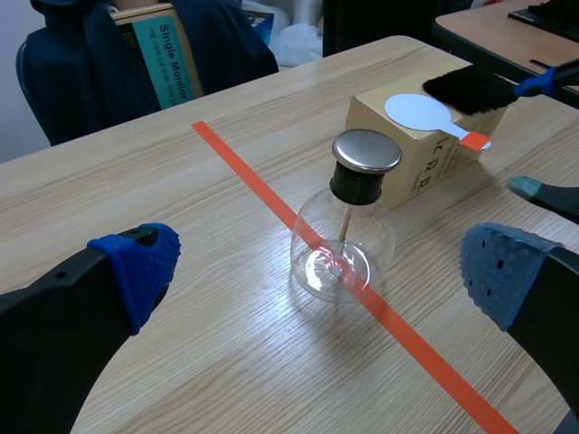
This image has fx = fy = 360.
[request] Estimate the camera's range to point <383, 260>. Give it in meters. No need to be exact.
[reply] Roughly 0.31 m from the viewpoint.
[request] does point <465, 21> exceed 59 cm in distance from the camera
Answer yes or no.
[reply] Yes.
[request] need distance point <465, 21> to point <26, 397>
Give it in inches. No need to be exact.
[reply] That's roughly 38 in.
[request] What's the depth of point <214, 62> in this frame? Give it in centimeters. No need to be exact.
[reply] 61 cm from the camera.
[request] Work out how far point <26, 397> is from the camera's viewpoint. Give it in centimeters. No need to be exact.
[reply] 6 cm from the camera.
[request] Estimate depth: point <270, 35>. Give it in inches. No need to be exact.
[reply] I'd say 79 in.
